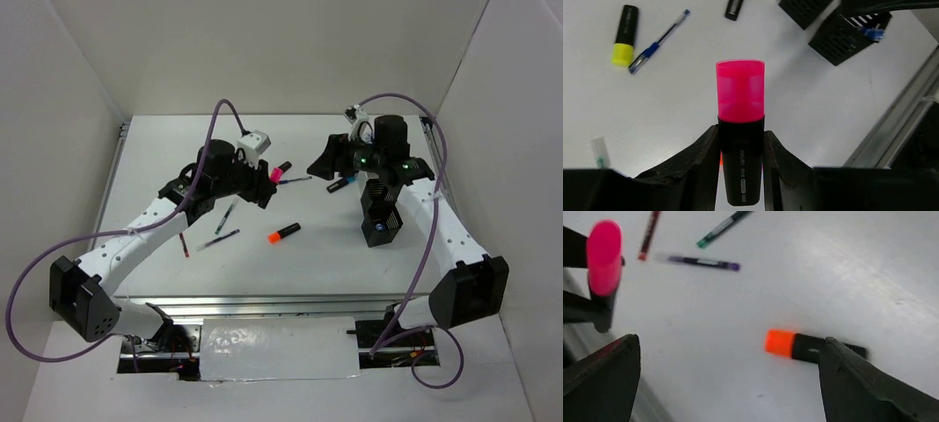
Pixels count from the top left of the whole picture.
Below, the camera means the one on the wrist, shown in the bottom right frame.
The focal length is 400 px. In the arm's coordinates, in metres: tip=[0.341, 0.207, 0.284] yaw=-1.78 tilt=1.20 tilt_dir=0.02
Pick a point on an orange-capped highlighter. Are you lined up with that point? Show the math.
Orange-capped highlighter: at (809, 346)
Going straight down, the gripper lands at: (886, 378)
Offset right in the picture ≈ -0.068 m
Offset up in the picture ≈ 0.033 m
Picture right, in the arm's axes = (cos(yaw), sin(yaw)) = (cos(-1.78), sin(-1.78)) = (-0.208, -0.978)
Picture up, in the arm's axes = (-sin(yaw), cos(yaw)) = (0.978, -0.208)
Move = offset right × picture right + offset up × picture up = -0.068 × (-0.208, -0.978) + 0.033 × (0.978, -0.208) = (0.046, 0.060) m
New position = tip + move = (0.341, 0.207) + (0.046, 0.060) = (0.387, 0.267) m
Length of the move = √(0.046² + 0.060²) = 0.076 m
Lined up (within 0.02 m)? 0.076 ≥ 0.02, so no
